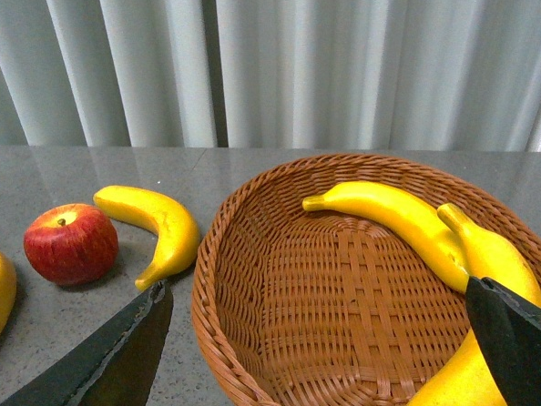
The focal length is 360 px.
How far away does the surface at (42, 85) sit from the point where this was shot?
(1) 298 cm
(2) 136 cm
(3) 62 cm

(3)

Determine whether the surface at (276, 133) is located at a distance greater than 100 cm from the camera.
(1) No
(2) Yes

(1)

Tell me how far into the scene the surface at (253, 69) sits, measured from the camera.
(1) 59 cm
(2) 243 cm
(3) 95 cm
(4) 152 cm

(1)

